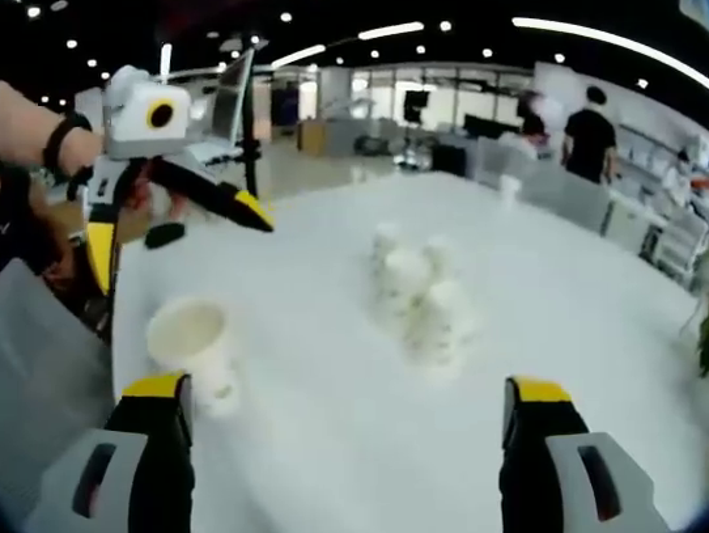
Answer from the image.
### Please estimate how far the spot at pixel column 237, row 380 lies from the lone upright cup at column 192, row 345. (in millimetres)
Around 79 mm, point to point.

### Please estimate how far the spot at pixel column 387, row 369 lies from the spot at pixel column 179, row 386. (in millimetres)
Around 225 mm, point to point.

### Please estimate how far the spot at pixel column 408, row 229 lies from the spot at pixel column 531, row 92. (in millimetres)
Around 2746 mm, point to point.

